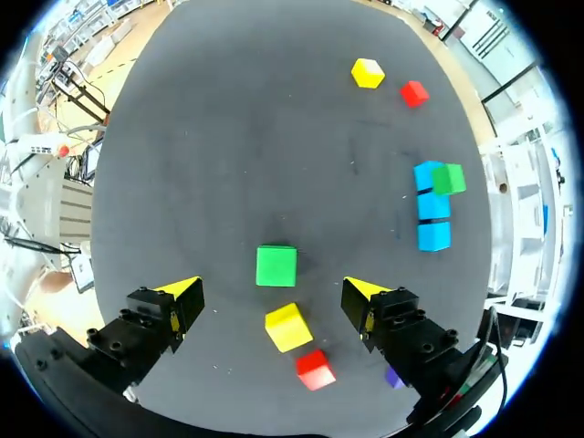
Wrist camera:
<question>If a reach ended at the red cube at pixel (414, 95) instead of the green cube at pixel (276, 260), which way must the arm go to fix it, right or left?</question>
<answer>left</answer>
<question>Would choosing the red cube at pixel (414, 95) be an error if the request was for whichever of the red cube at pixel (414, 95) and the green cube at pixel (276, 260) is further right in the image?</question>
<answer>no</answer>
